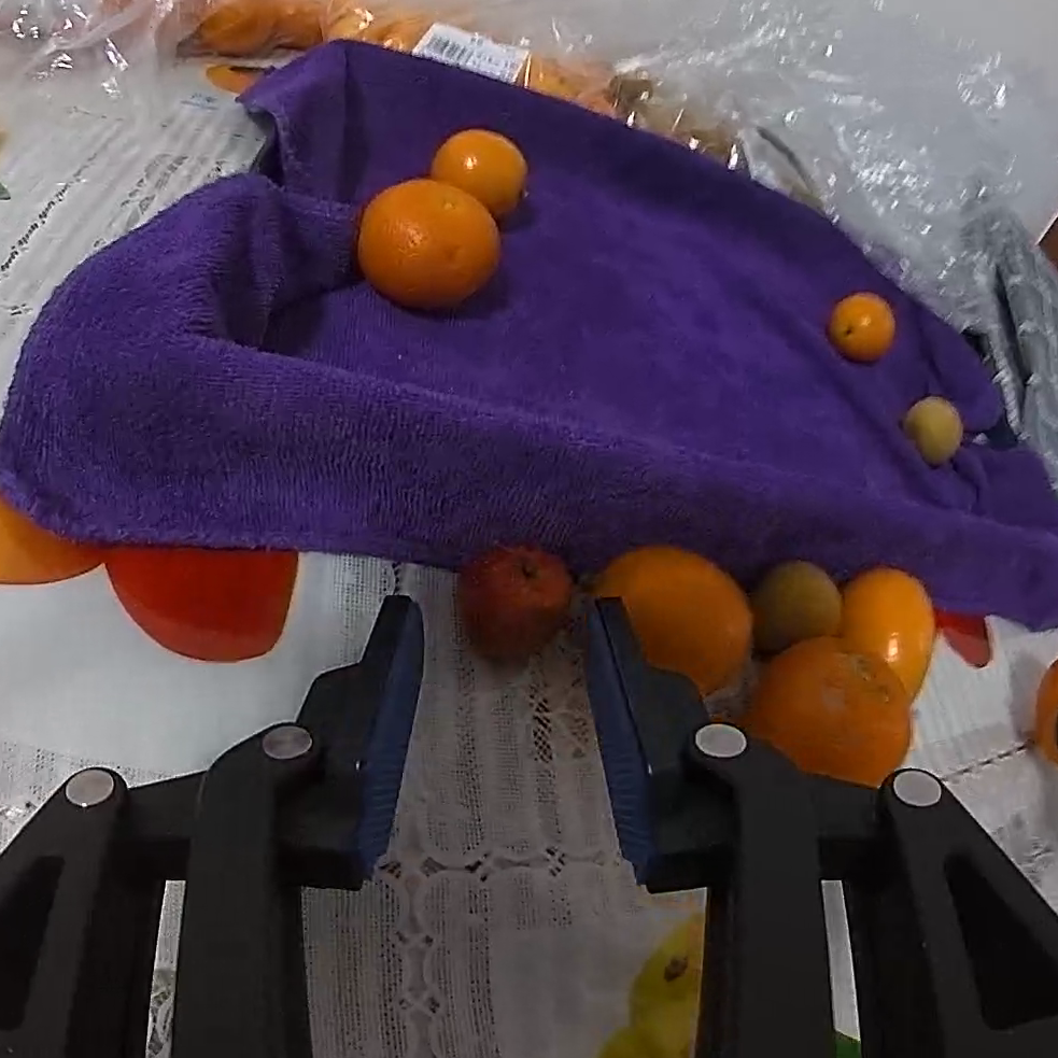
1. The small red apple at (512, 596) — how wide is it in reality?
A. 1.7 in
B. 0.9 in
B. 0.9 in
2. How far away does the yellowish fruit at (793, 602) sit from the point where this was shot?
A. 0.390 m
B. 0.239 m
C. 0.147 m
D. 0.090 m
C. 0.147 m
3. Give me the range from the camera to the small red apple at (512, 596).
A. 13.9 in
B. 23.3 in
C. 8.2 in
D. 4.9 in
D. 4.9 in
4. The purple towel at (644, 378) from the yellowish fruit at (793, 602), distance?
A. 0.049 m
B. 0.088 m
B. 0.088 m
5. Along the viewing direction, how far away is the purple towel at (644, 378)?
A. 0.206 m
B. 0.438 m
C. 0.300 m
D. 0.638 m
A. 0.206 m
